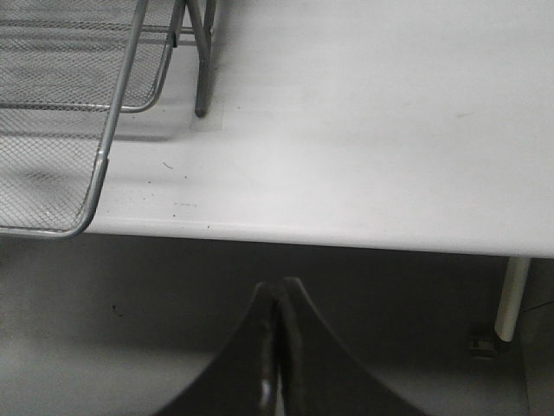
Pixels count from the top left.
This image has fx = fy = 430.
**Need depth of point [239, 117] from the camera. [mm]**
403

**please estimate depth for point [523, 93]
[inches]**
15.6

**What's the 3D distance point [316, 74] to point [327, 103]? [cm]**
3.6

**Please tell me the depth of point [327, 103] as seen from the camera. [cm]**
40.4

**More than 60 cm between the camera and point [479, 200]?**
No

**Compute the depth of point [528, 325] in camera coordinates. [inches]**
35.1

